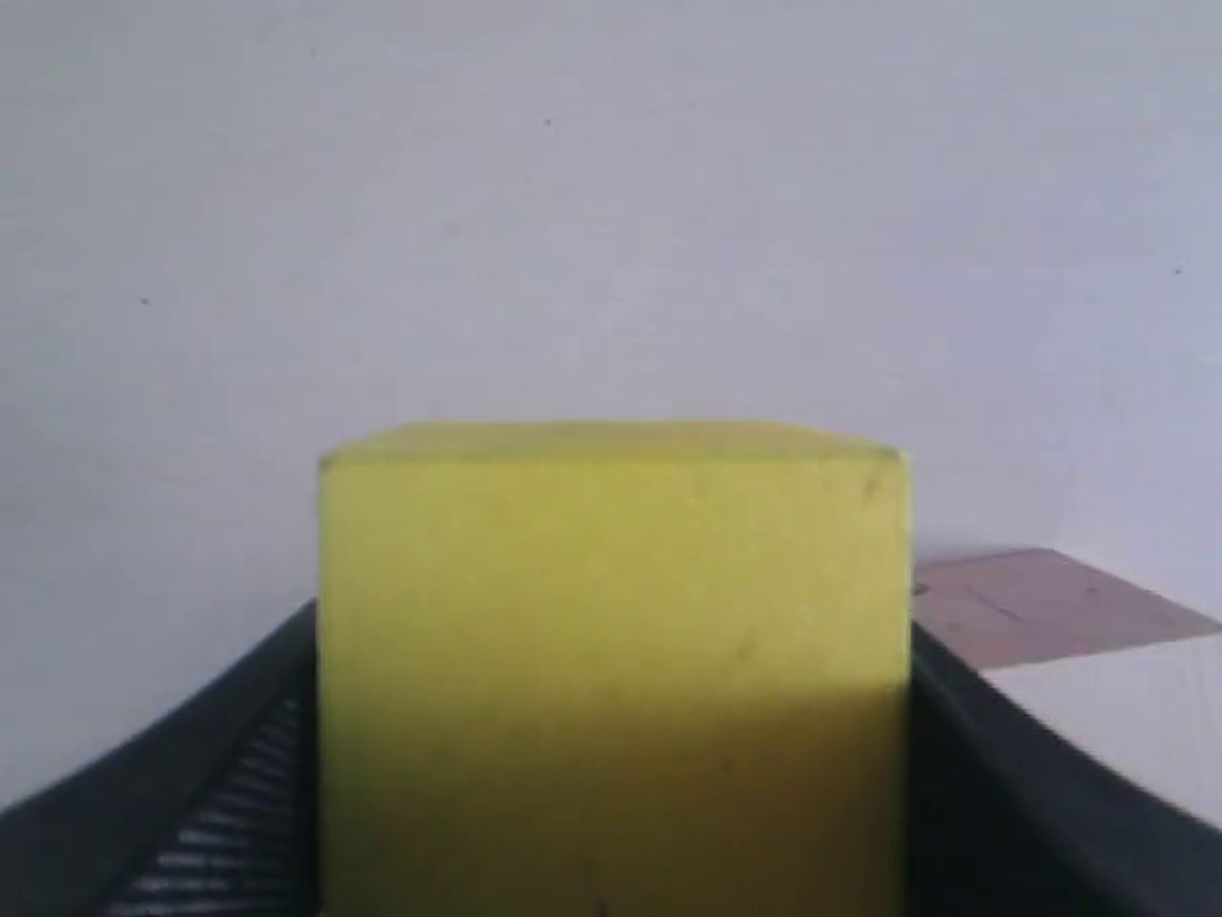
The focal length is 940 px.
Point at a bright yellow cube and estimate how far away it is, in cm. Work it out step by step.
Position in the image: (613, 644)
Edges: (321, 670), (905, 670)
Span in the image = 905 − 321 = 584 px
Actual span ≈ 6.0 cm
Distance from the camera = focal length × actual span / span in the image = 940 × 6.0 / 584 = 9.7 cm
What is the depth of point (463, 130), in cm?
25.9
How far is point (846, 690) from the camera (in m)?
0.100
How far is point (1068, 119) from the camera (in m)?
0.267
